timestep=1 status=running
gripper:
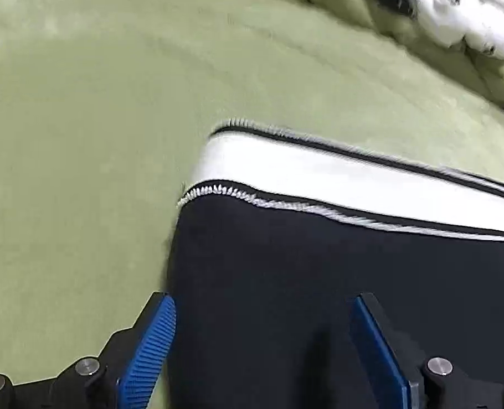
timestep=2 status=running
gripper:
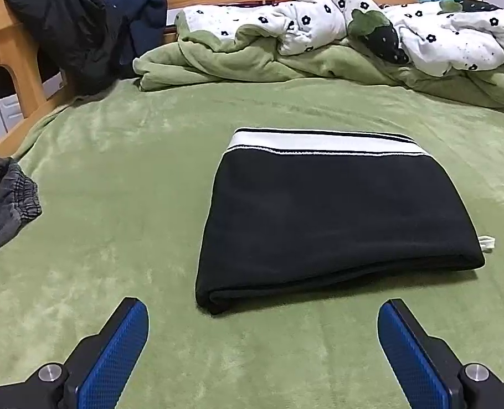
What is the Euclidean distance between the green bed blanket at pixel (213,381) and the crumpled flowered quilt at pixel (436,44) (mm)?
Approx. 856 millimetres
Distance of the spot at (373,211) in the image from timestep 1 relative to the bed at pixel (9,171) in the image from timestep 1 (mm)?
Approx. 220 millimetres
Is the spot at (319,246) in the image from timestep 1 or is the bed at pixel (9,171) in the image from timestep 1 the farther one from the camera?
The bed at pixel (9,171) in the image from timestep 1
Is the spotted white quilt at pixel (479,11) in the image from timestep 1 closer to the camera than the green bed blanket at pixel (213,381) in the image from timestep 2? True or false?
False
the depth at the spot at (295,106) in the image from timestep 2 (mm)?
Approx. 736 millimetres
